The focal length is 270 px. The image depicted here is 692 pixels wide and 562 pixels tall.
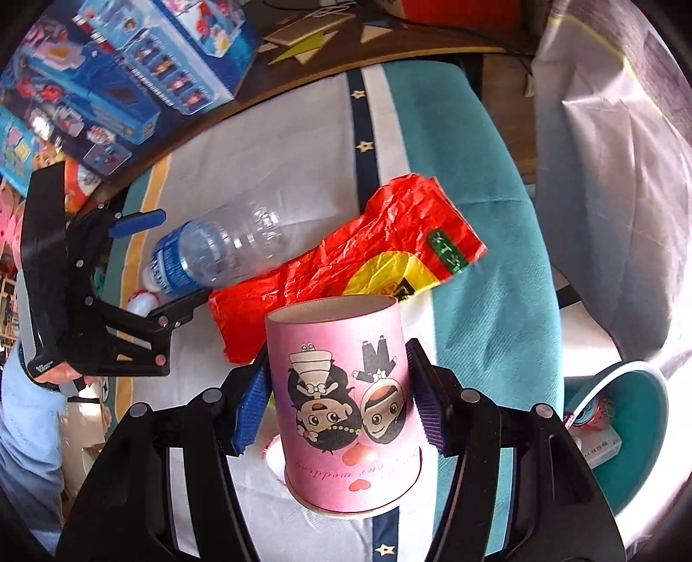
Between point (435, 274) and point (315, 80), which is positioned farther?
point (315, 80)

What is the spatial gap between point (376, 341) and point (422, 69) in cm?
32.8

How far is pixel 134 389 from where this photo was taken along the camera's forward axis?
0.245 meters

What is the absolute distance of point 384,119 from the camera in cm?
23.4

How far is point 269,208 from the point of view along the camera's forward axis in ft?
0.793

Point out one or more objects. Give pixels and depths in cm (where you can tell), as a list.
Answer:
- teal bin [627,437]
- pink paper cup [346,402]: 7.9 cm

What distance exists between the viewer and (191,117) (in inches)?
12.43

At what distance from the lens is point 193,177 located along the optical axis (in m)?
0.307

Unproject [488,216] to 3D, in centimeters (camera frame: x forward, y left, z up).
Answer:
(17.7, -11.2, 4.7)

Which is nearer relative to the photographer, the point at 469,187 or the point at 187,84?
the point at 469,187

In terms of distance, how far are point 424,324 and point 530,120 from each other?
0.431 meters

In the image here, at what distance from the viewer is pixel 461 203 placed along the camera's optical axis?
18.6 centimetres

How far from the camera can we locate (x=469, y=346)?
159 millimetres

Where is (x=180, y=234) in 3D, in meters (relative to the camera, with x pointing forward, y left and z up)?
(0.186, 0.132, 0.036)

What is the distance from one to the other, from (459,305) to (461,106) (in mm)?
204

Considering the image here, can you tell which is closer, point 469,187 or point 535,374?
point 535,374

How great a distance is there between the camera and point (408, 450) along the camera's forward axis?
0.286ft

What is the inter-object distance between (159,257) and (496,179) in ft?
0.952
